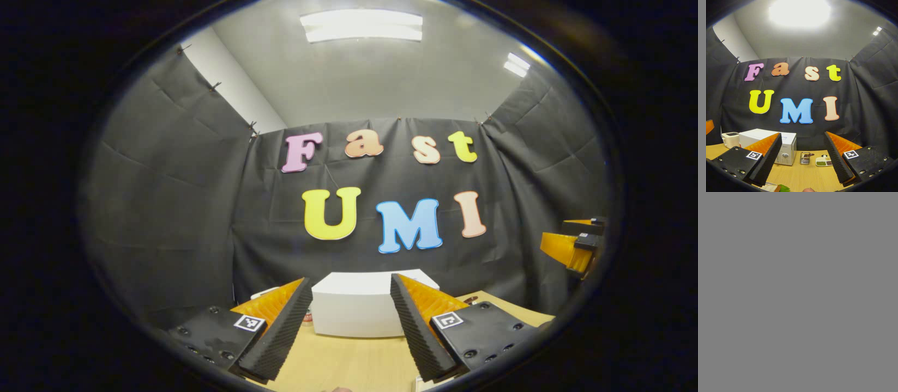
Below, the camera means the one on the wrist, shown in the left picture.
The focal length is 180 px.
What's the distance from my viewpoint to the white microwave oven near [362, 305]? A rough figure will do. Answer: Approximately 469 mm.
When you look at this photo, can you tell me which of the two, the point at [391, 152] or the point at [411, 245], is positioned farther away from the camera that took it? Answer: The point at [391, 152].
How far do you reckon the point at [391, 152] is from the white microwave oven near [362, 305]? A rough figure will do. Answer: Approximately 1003 mm.
